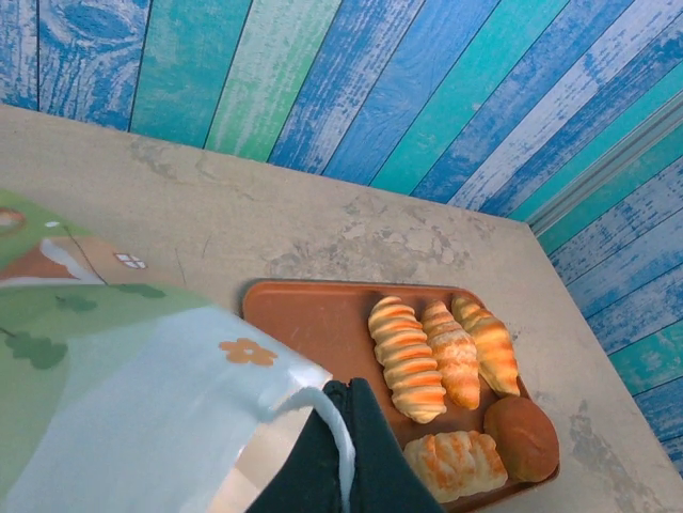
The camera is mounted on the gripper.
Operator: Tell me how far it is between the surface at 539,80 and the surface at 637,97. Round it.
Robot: Roughly 0.23 m.
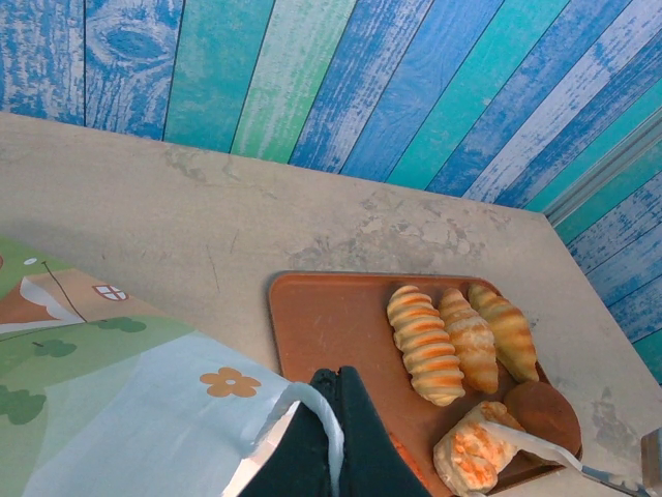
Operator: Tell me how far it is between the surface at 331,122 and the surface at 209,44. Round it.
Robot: Roughly 0.20 m.
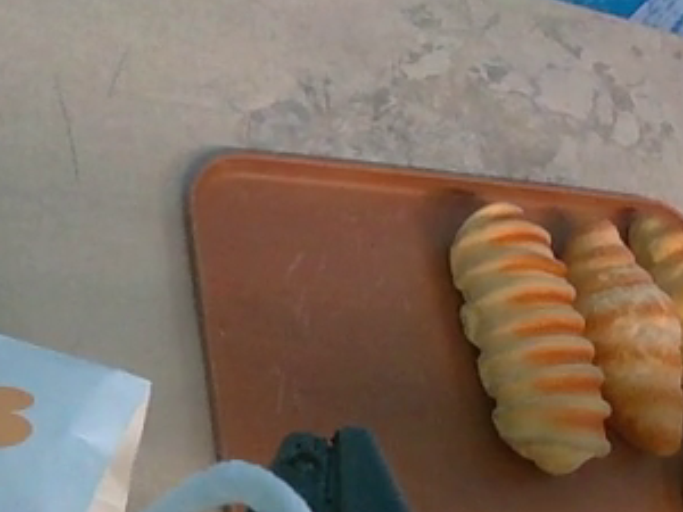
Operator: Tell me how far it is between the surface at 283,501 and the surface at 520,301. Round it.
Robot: Roughly 0.41 m.
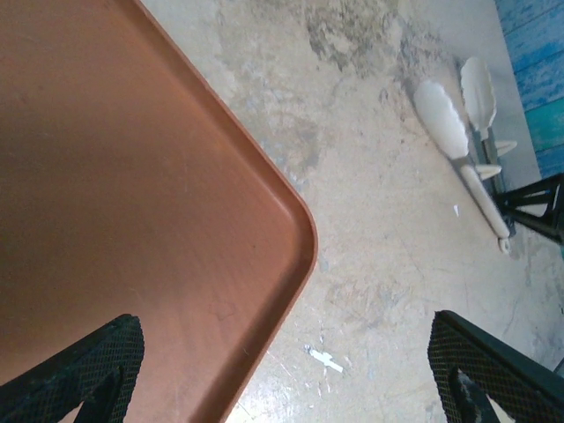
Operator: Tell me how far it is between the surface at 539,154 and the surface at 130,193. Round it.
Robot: Roughly 0.74 m.
